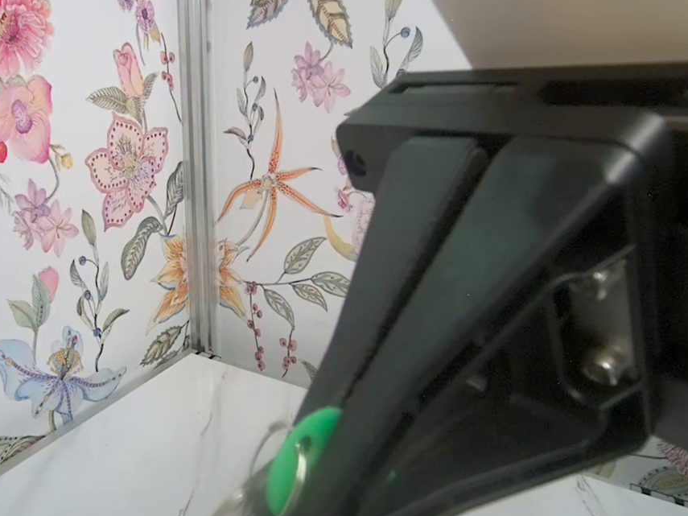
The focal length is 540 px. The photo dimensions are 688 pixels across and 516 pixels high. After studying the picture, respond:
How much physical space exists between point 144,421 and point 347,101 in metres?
0.49

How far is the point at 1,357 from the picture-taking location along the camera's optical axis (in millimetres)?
592

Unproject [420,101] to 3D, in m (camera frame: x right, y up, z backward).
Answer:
(0.016, 0.034, -0.133)

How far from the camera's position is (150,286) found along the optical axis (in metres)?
0.82

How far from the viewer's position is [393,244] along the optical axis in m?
0.11

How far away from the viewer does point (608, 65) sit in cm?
11.3

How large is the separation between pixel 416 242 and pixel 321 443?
39 millimetres

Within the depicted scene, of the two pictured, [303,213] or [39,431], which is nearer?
[39,431]

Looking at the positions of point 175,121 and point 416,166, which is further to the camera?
point 175,121

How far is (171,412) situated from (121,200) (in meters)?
0.29

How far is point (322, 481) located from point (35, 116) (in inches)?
25.77

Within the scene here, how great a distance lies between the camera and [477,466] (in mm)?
113

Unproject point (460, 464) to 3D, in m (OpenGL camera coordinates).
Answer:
(0.022, -0.038, -0.113)

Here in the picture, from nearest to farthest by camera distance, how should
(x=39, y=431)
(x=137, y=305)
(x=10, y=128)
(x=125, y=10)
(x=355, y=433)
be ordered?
1. (x=355, y=433)
2. (x=10, y=128)
3. (x=39, y=431)
4. (x=125, y=10)
5. (x=137, y=305)

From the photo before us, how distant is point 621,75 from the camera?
11.0cm

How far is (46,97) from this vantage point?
60.7 cm

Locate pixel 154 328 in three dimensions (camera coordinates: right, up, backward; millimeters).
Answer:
(-313, -107, -846)

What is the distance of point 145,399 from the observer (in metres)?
0.74

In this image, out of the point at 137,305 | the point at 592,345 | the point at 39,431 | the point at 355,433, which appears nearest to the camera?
the point at 355,433

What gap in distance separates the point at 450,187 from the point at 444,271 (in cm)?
1.7

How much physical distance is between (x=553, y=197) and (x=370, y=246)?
3.3 cm

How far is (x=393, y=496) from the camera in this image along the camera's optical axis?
0.10 m

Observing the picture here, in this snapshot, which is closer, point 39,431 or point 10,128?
point 10,128
